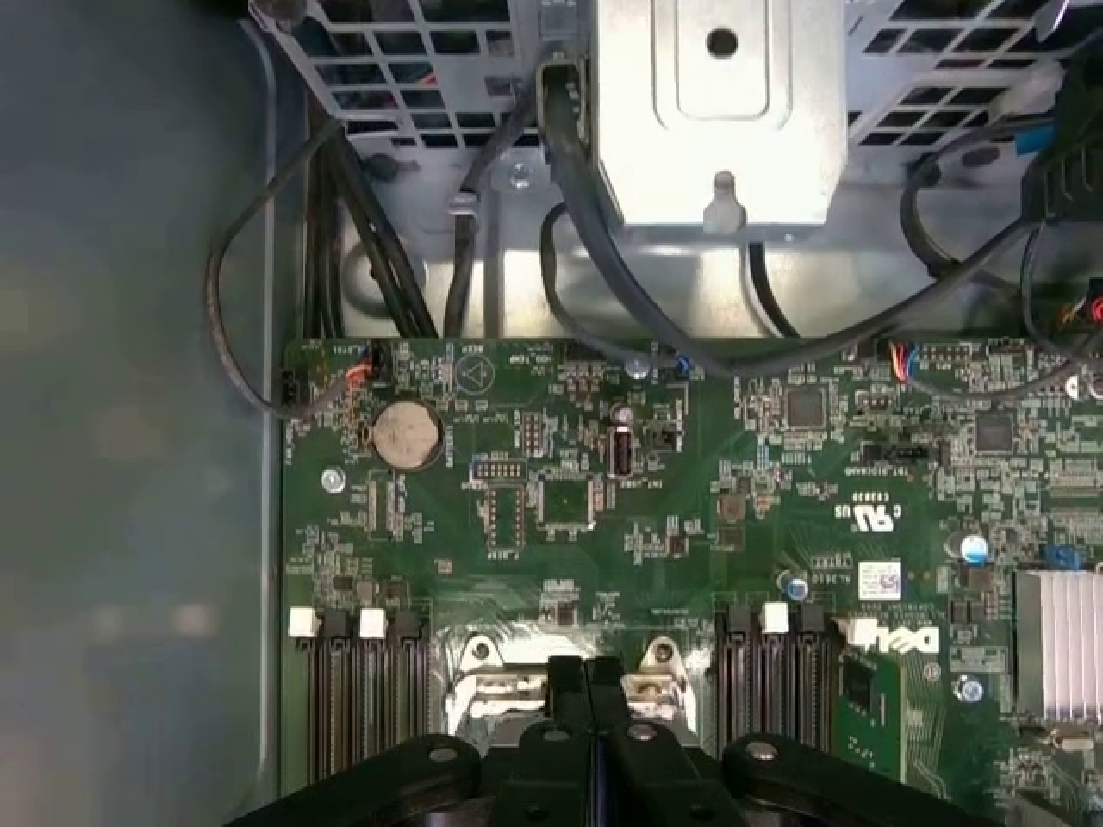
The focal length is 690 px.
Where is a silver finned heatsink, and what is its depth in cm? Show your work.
Pixel: (1059, 646)
Edges: (1059, 572), (1059, 721)
Size in the image = 721 - 572 = 149 px
Real size: about 4.3 cm
Distance = focal length * real size / size in the image = 690 * 4.3 / 149 = 19.9 cm
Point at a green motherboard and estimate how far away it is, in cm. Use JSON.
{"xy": [814, 552], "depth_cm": 20.9}
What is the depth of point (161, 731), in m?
0.154
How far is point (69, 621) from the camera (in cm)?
12.5
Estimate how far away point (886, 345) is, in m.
0.197
